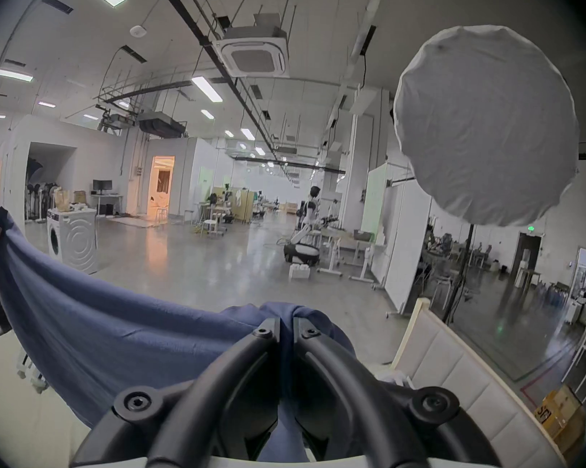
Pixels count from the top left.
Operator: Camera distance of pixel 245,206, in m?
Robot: 6.645
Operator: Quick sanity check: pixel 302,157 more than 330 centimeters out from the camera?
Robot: Yes.
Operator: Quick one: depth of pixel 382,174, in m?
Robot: 3.429
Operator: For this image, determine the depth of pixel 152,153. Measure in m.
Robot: 5.868
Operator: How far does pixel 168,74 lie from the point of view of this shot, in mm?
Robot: 3246
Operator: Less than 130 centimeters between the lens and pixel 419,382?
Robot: Yes.
